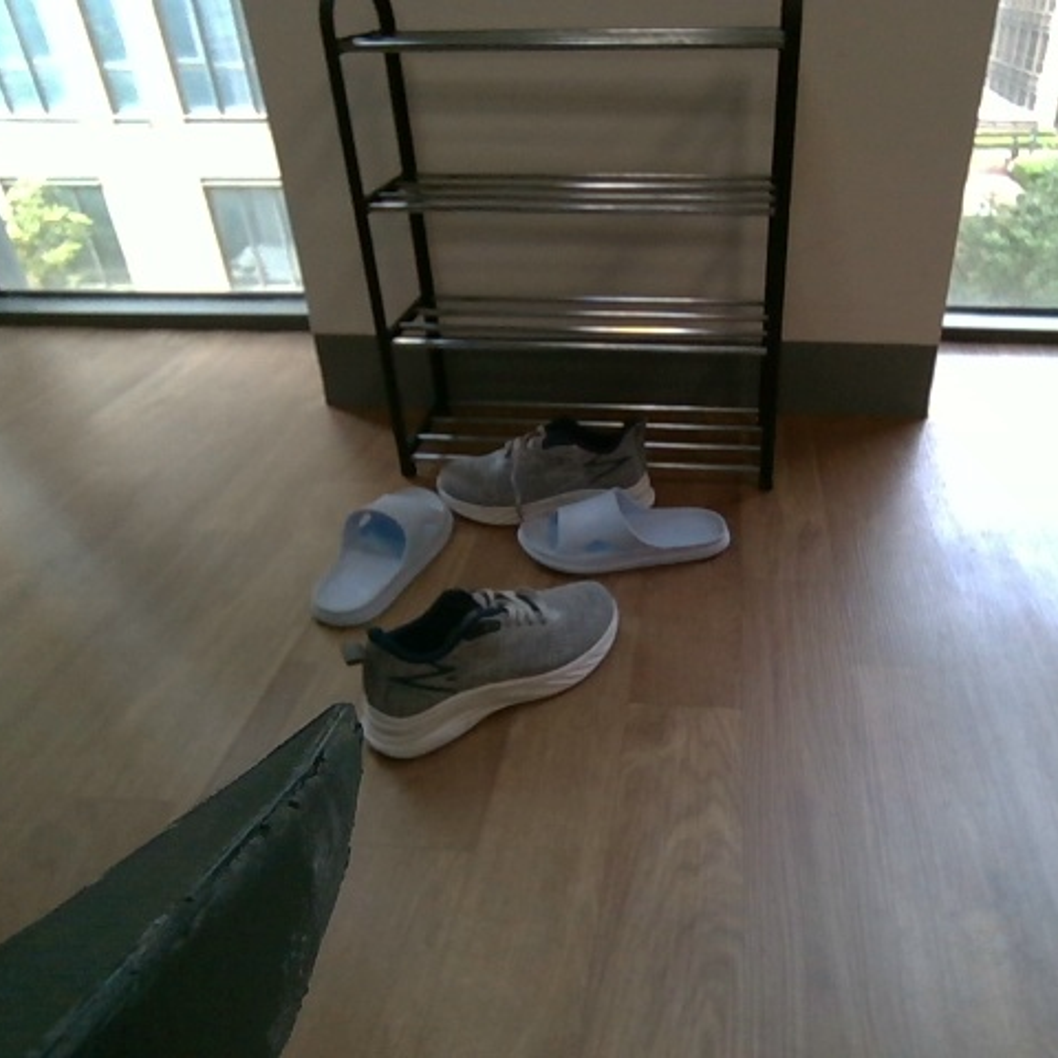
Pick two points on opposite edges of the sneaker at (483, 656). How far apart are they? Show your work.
True span ≈ 11.7 cm
Edge pixels: (453, 591), (507, 707)
Span in pixels = √((507 − 453)² + (707 − 591)²) = 128 px
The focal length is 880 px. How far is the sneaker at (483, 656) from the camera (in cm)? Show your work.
Distance = focal length × true span ÷ span in pixels = 880 × 11.7 ÷ 128 = 80.4 cm
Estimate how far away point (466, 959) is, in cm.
62.8
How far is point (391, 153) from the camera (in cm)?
113.5
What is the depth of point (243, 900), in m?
0.07
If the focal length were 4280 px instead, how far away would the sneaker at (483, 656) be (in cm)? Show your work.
Distance = focal length × true span ÷ span in pixels = 4280 × 11.7 ÷ 128 = 391.2 cm
